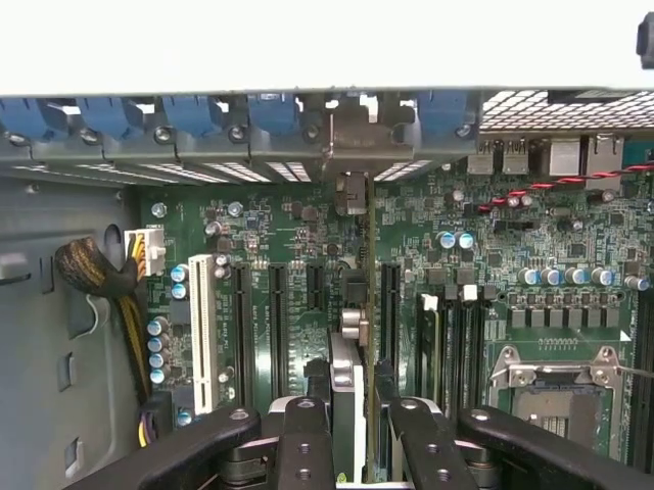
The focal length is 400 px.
Give the depth of point column 185, row 233 relative to the camera. In centimeters, please.
=> 22.0 centimeters.
What's the distance to point column 190, row 186 from the camera position (centimeters)?
=> 21.9 centimeters.
If I'm looking through this camera, how far away is point column 496, row 423 (centimeters)?
=> 9.7 centimeters.
